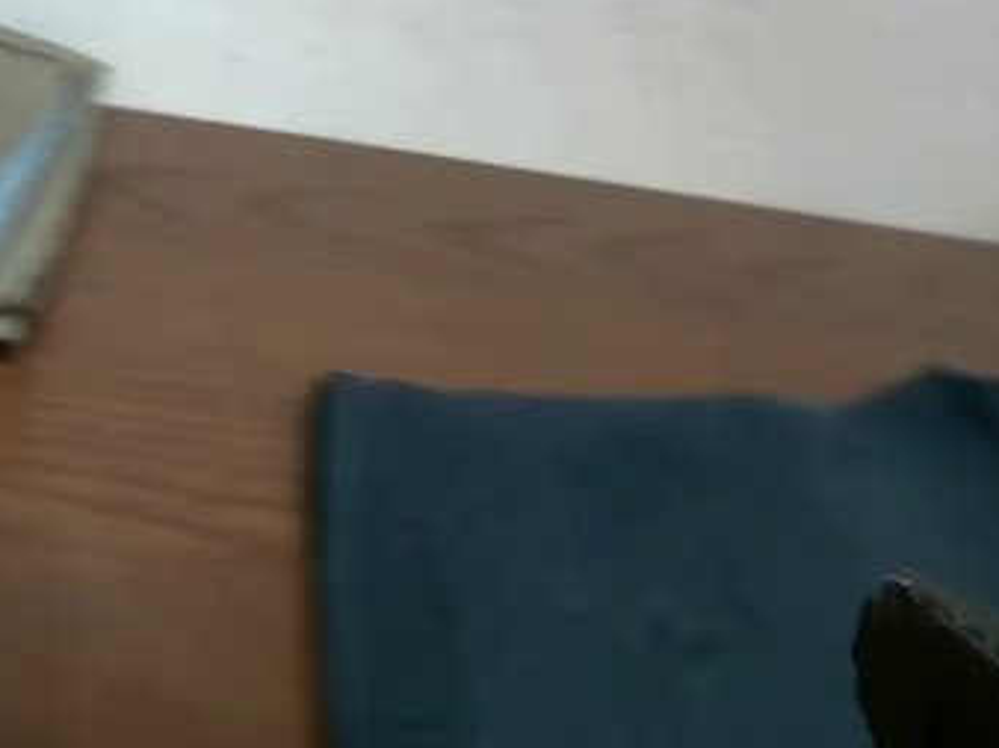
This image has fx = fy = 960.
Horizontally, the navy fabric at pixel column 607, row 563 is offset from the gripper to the right.
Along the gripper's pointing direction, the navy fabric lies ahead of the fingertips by 19cm.
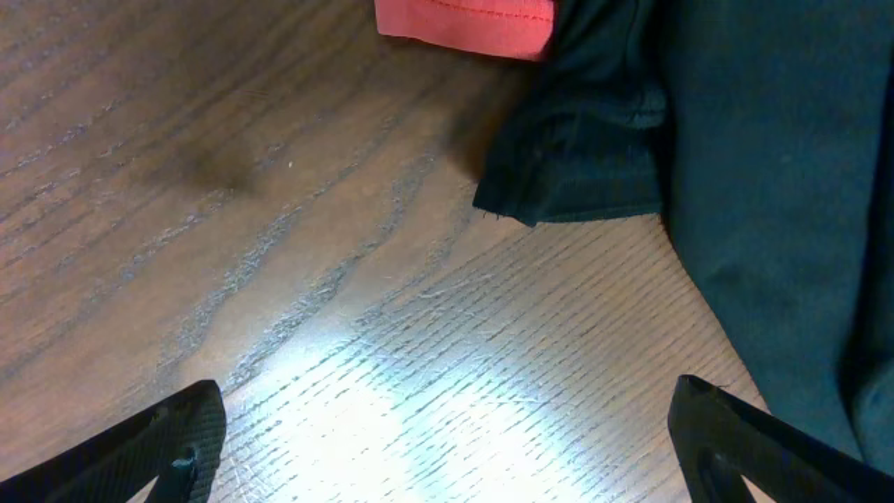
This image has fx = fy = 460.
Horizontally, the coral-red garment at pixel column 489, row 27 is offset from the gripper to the right.
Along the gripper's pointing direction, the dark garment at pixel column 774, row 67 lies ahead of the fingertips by 8cm.
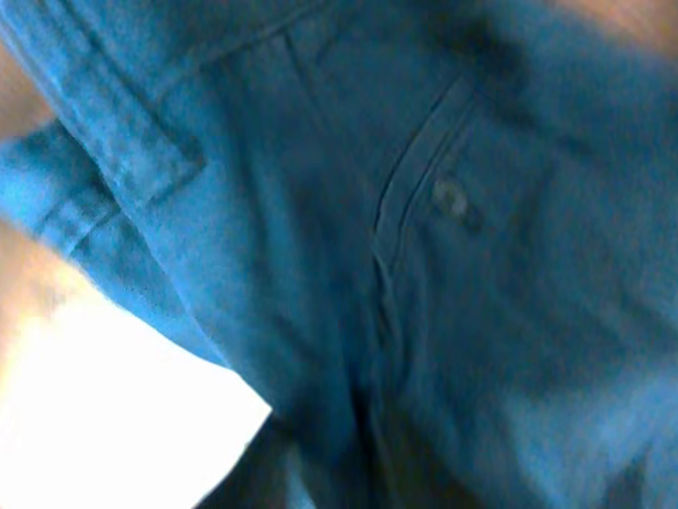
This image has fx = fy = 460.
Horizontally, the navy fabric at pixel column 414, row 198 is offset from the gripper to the right.
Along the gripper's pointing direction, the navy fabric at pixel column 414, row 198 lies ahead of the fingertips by 15cm.
